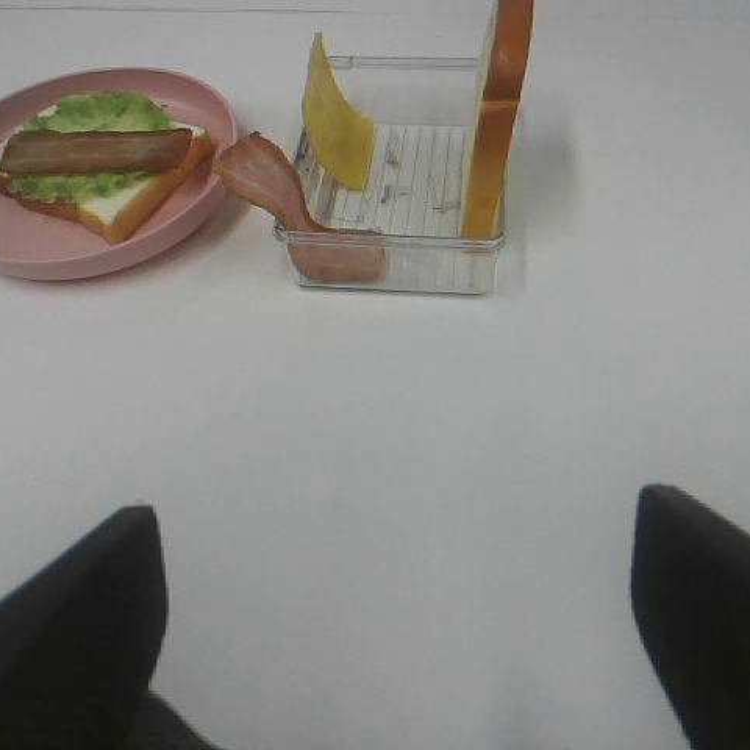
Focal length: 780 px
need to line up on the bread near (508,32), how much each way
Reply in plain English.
0.069 m to the right and 0.079 m up to line up with the bread near (508,32).
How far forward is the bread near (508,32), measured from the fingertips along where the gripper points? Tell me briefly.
0.329 m more.
